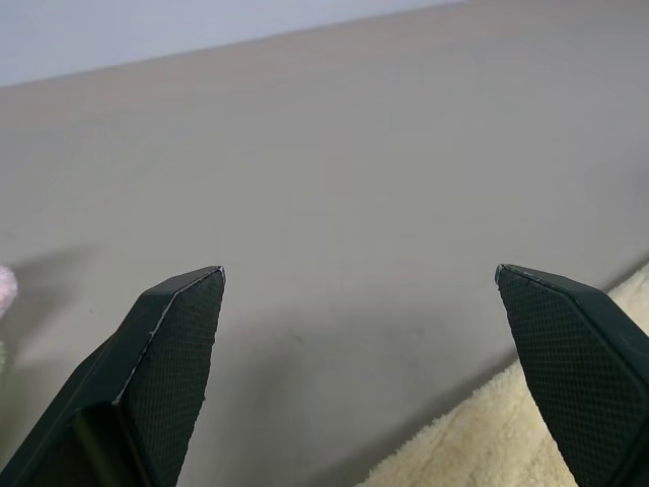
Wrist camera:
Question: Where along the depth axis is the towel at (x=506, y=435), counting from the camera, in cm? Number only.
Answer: 13.3

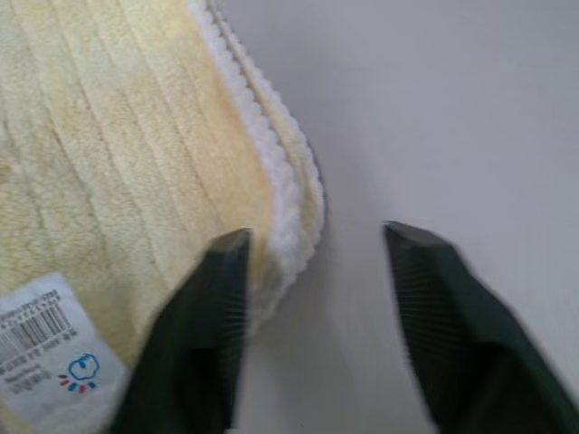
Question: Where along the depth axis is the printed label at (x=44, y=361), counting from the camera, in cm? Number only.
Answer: 9.4

